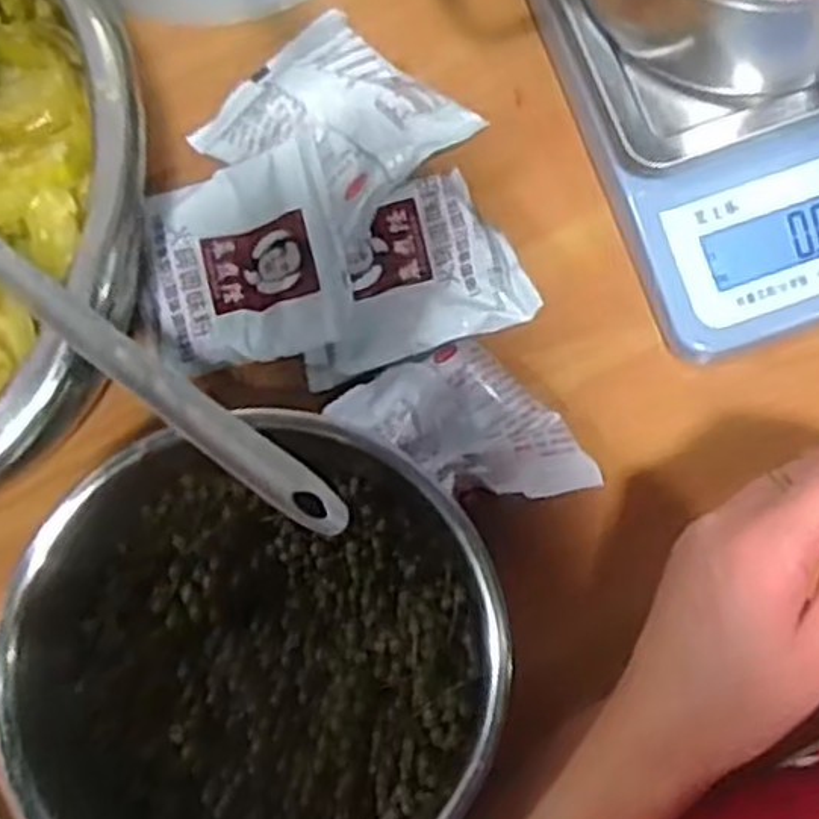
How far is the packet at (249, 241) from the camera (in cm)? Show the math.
Edge pixels: (218, 170), (271, 362)
Real size ≈ 7.9 cm
Size in the image = √((271 − 218)² + (362 − 170)²) = 199 px
Focal length ≈ 1000 px
Distance = focal length × real size ÷ size in the image = 1000 × 7.9 ÷ 199 = 39.7 cm
